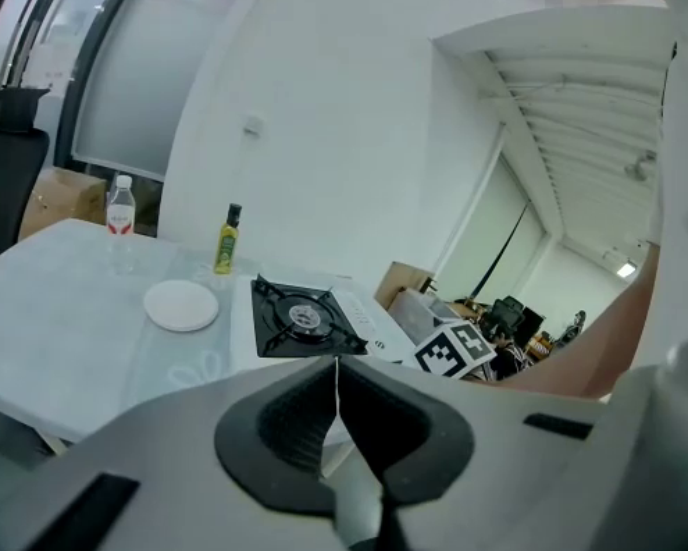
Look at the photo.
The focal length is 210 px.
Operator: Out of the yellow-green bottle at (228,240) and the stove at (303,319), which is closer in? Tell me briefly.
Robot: It's the stove.
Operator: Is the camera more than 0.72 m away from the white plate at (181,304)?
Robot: No.
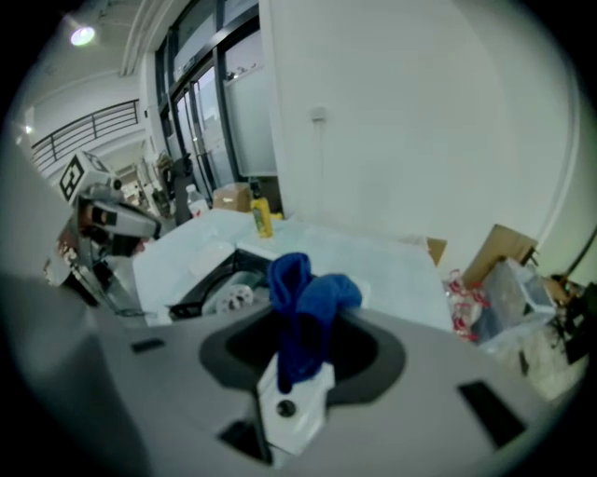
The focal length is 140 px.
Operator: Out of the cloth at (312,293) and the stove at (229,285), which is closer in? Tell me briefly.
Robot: It's the cloth.
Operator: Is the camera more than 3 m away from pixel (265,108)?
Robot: No.
